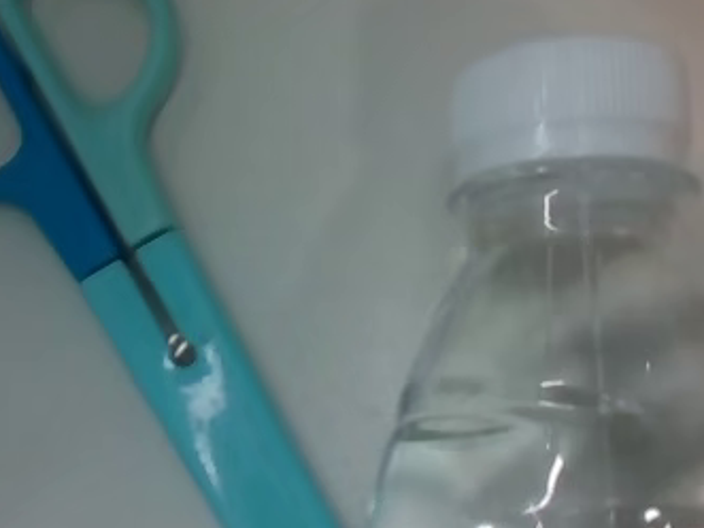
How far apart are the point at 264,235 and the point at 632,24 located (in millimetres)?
68

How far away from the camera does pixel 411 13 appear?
213mm

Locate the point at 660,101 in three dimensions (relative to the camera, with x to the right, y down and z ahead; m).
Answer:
(0.041, -0.022, 0.177)

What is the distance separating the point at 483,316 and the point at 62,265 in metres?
0.071

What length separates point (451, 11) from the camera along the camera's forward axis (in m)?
0.213

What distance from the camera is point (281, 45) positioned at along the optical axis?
0.213 meters

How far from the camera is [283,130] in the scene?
0.210m

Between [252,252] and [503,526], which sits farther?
[252,252]

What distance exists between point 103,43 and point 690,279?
0.102m

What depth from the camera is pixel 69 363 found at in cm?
20.4

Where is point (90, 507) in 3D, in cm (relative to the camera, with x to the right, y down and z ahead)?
(-4.1, 3.8, 20.0)

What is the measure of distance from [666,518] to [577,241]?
37 mm

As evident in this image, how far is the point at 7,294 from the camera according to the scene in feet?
0.675

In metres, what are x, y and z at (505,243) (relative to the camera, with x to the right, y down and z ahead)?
(0.021, -0.003, 0.180)

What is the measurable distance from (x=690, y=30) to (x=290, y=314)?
0.256 feet

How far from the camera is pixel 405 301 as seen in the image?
8.06 inches

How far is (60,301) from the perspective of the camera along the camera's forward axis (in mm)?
206

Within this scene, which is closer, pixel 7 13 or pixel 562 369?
pixel 562 369

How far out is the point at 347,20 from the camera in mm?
213

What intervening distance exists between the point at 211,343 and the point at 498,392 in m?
0.050

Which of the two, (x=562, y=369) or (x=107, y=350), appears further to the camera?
(x=107, y=350)
